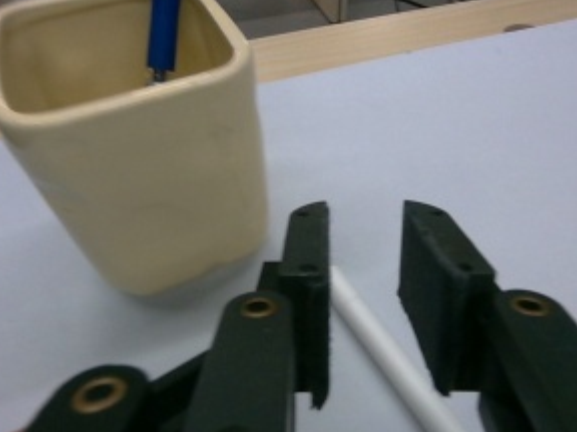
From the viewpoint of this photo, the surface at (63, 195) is 154 mm away.
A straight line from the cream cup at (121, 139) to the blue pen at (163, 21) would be 61 mm long.
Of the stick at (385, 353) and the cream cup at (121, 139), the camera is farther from the stick.
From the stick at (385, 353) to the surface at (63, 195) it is 142 mm.
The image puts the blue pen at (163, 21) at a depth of 175 mm.
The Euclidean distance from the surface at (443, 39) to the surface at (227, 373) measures 425 mm.
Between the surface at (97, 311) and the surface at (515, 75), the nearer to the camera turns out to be the surface at (97, 311).
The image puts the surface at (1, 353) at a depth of 206 mm.
